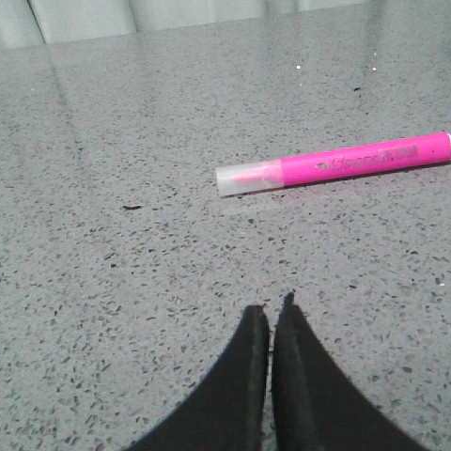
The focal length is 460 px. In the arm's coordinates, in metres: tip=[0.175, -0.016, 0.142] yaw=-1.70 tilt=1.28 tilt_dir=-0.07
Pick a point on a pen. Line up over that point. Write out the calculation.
Pen: pixel (439, 147)
Going straight down, the gripper lands at: (290, 426)
Offset right in the picture ≈ 0.085 m
Offset up in the picture ≈ 0.143 m
Picture right, in the arm's axes = (cos(yaw), sin(yaw)) = (cos(-1.70), sin(-1.70)) = (-0.129, -0.992)
Picture up, in the arm's axes = (-sin(yaw), cos(yaw)) = (0.992, -0.129)
Move = offset right × picture right + offset up × picture up = 0.085 × (-0.129, -0.992) + 0.143 × (0.992, -0.129) = (0.131, -0.103) m
Target = tip + move = (0.175, -0.016) + (0.131, -0.103) = (0.306, -0.119) m
Length of the move = √(0.131² + (-0.103)²) = 0.167 m
Already lined up (within 0.02 m)? 0.167 ≥ 0.02, so no
